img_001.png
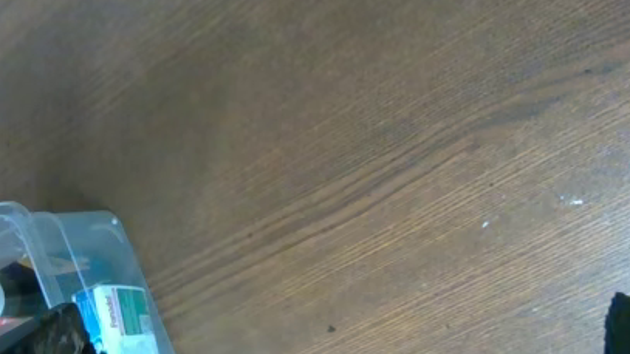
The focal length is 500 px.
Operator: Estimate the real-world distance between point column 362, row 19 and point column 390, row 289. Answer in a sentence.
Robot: I get 18.7 centimeters.
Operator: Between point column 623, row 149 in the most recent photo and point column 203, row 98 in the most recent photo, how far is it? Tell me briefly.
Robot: ~28.7 centimeters
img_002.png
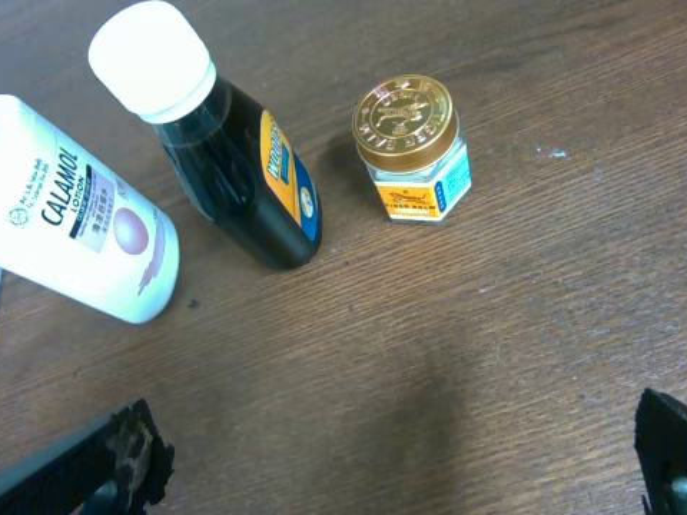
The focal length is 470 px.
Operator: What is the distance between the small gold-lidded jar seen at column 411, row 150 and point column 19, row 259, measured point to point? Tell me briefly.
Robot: Looks like 14.4 centimeters.
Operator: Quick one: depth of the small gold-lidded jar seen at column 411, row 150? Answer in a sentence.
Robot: The depth is 16.2 centimeters.
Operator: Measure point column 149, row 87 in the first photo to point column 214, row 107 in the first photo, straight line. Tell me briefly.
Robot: About 6.0 centimeters apart.
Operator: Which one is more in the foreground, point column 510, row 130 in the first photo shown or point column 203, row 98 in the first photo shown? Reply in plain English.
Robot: Point column 510, row 130 in the first photo shown, I think.
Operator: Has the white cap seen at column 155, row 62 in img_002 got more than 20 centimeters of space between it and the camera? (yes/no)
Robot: no
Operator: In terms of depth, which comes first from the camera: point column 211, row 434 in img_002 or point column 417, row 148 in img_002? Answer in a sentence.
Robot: Point column 417, row 148 in img_002 sits closer.
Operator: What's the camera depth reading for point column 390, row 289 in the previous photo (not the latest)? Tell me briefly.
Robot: Roughly 34.3 centimeters from the viewpoint.
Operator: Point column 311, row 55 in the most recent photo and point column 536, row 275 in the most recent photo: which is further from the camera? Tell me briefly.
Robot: Probably point column 311, row 55 in the most recent photo.
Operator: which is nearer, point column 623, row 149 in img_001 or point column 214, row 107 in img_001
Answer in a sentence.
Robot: The nearer one is point column 623, row 149 in img_001.
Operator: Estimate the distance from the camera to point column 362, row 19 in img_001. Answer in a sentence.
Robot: I'd estimate 34.3 centimeters.
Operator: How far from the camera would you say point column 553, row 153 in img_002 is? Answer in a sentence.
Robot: That's 20.0 centimeters.
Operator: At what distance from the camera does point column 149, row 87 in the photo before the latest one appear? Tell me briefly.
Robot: Somewhere near 39.4 centimeters.
